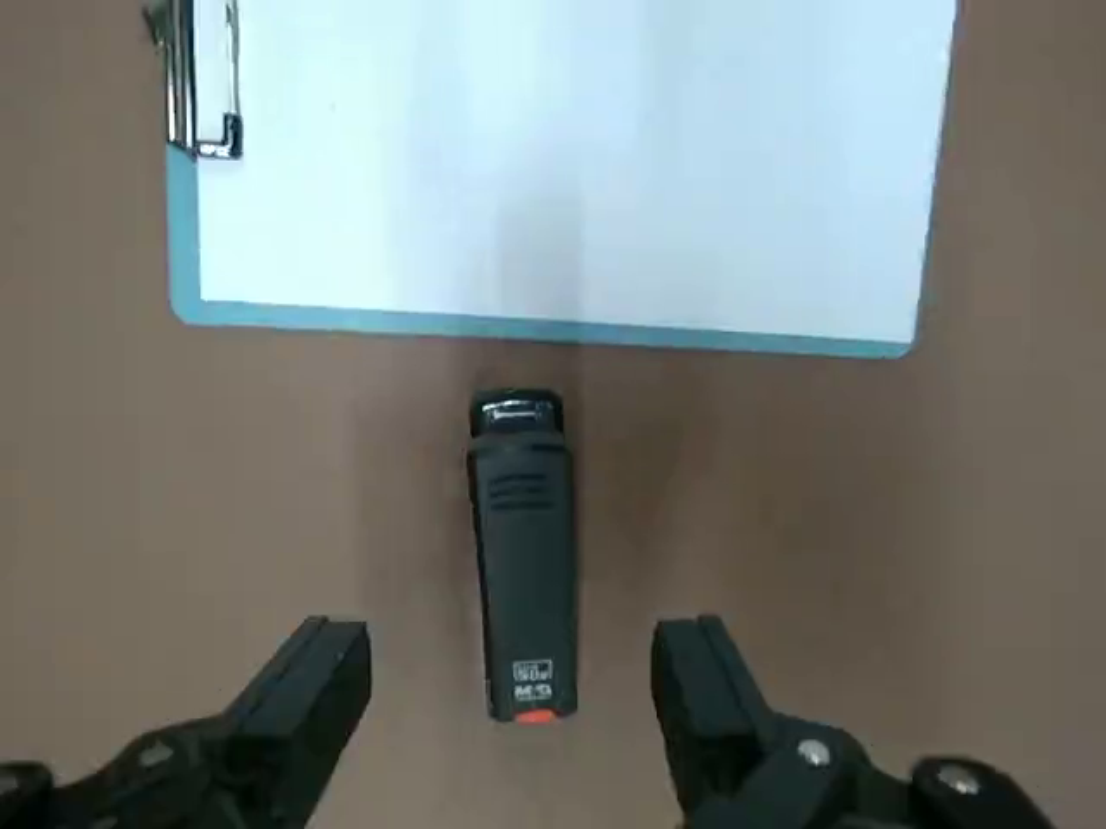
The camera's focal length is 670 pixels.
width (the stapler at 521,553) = 32 mm
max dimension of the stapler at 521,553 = 123 mm
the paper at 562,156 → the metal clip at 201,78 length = 139 mm
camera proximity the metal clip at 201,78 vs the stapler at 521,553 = the stapler
